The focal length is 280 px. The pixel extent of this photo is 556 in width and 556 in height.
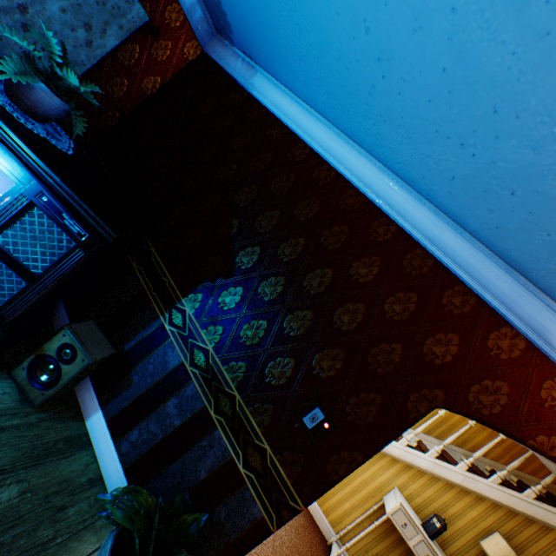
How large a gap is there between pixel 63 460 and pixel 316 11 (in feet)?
11.2

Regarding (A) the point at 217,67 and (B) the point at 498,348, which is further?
(A) the point at 217,67

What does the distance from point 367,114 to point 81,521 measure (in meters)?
3.34

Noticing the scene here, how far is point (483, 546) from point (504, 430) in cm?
351

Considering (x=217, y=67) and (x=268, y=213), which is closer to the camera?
(x=268, y=213)

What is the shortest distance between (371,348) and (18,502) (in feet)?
7.74

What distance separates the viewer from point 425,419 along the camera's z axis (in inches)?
228

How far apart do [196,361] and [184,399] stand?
0.29 m

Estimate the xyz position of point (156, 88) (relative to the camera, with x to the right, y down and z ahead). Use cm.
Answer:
(-146, -229, 335)

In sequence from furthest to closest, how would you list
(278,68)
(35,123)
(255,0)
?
(278,68)
(255,0)
(35,123)

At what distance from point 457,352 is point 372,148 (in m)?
1.57

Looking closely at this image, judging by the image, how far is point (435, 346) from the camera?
183cm

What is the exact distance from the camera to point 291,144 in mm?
2605

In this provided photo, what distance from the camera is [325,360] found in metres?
1.98

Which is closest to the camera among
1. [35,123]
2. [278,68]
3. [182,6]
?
[35,123]

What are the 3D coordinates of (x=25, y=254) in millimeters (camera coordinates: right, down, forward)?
(-1634, -155, 1800)

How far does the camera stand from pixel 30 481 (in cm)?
176

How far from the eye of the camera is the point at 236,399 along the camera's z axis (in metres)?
2.07

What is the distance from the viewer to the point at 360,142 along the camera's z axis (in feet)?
7.22

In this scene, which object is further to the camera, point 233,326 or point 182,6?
point 182,6

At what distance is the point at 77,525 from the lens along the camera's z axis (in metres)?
1.82

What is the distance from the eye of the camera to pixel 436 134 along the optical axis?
1.52m

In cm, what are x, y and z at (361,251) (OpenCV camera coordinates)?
(64, -20, 214)
